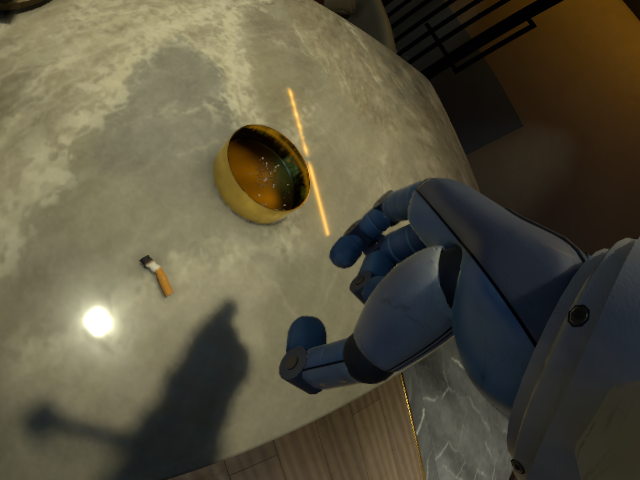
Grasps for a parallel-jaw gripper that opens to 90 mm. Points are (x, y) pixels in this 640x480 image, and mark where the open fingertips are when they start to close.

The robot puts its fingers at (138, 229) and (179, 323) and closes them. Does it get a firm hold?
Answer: Yes

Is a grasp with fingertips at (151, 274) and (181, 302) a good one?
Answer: No

